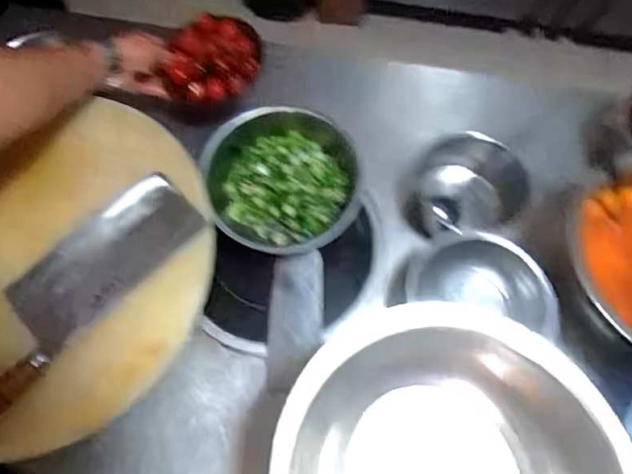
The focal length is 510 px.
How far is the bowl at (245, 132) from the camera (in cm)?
76.2
